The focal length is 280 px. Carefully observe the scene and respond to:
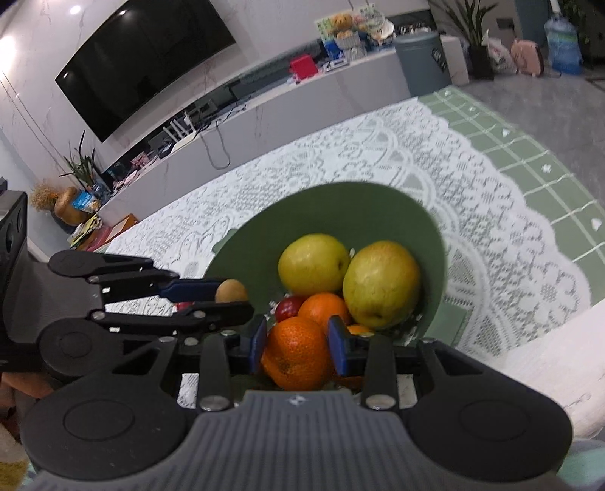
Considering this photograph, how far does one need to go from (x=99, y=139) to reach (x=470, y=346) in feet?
7.630

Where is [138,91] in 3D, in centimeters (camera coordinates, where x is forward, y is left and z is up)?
(140.0, 103.7, 105.3)

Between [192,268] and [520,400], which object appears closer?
[520,400]

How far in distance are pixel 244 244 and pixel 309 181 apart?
20.0 centimetres

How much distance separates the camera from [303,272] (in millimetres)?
239

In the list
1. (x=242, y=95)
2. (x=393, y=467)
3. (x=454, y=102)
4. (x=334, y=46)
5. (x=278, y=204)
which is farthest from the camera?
(x=242, y=95)

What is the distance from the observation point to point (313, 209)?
0.866 feet

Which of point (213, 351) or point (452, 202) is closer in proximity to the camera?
point (213, 351)

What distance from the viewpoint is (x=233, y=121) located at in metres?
1.471

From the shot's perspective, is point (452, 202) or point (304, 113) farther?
point (304, 113)

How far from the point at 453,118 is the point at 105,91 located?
79.72 inches

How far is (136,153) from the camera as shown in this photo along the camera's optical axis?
1.867 m

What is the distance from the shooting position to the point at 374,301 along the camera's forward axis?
7.52 inches

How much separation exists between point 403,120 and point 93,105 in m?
2.046

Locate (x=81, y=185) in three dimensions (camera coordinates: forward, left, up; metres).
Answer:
(1.863, 1.867, 0.594)

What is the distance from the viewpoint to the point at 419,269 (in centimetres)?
19.6

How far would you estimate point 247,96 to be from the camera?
64.15 inches

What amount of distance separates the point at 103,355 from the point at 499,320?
0.265 meters

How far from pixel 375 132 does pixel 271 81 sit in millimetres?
1470

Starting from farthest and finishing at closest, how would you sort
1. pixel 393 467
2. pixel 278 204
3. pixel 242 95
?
1. pixel 242 95
2. pixel 278 204
3. pixel 393 467

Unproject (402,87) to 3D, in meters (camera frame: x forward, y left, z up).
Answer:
(1.305, -0.578, 0.932)

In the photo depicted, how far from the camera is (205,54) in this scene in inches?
51.03

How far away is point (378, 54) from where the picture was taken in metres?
1.220
